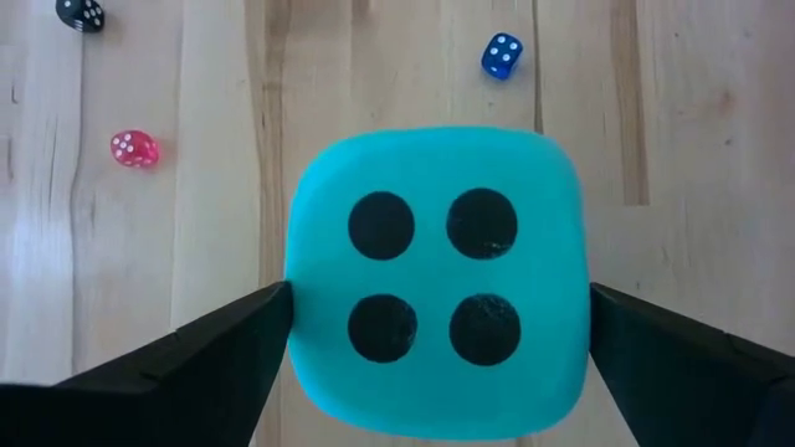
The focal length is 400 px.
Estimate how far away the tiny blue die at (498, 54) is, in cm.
17.5
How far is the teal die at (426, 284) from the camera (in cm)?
10.2
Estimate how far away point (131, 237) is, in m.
0.20
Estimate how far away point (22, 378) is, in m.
0.20
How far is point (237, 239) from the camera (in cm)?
19.0
